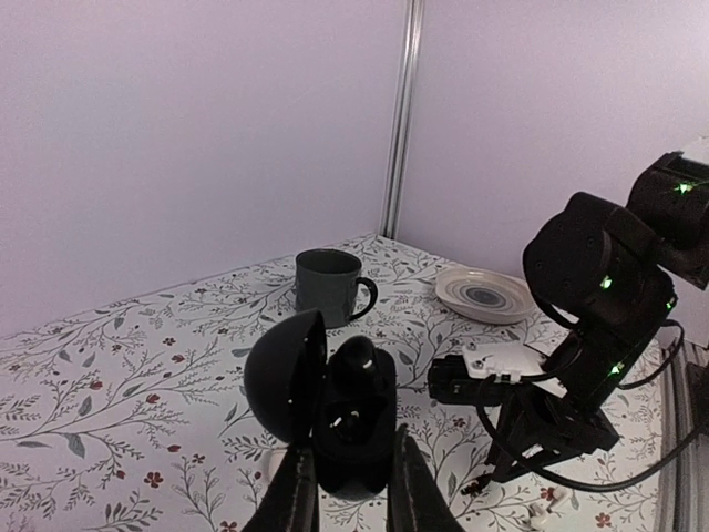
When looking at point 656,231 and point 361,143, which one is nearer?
point 656,231

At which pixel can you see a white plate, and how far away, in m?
[484,293], 0.656 m

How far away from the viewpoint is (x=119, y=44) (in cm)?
38.0

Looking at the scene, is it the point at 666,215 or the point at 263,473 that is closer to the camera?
the point at 666,215

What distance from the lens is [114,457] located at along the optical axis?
0.260 m

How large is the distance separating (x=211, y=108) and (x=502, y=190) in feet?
1.951

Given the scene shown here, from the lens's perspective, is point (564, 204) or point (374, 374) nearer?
point (374, 374)

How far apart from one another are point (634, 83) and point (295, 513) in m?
0.813

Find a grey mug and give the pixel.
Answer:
(329, 286)

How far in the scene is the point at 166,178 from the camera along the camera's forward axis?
0.508 meters

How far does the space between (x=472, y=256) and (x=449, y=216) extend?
0.352 feet

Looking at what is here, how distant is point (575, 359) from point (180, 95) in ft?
1.865

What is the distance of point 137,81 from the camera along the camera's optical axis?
0.421 metres

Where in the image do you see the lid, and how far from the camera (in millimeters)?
(286, 376), 80 millimeters

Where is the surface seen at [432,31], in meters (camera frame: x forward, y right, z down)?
(0.771, 0.193, -0.545)

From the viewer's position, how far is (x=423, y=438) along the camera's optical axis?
0.340 metres

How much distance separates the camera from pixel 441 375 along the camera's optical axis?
0.229m

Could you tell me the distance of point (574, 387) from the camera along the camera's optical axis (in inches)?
8.63

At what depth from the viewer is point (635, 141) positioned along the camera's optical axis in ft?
1.810

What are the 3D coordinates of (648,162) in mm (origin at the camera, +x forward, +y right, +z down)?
(543, 560, -186)

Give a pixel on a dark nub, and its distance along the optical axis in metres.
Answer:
[357,357], 0.099 metres
